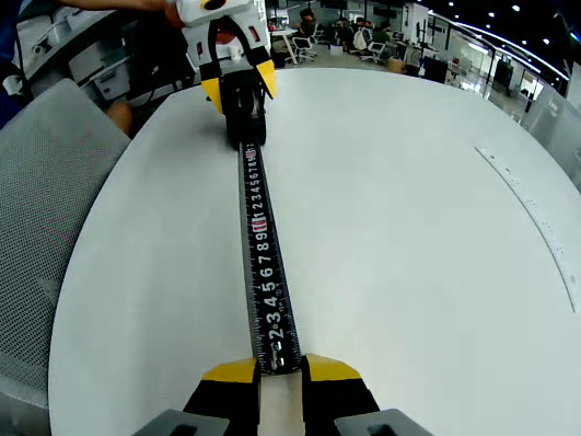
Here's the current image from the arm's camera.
For a two-finger grasp, how wide is the black tape measure?
(A) 2.4 centimetres (B) 3.6 centimetres
A

The black tape measure is how far from the camera?
(A) 11.9 centimetres (B) 46.0 centimetres (C) 18.7 centimetres (D) 29.3 centimetres
A

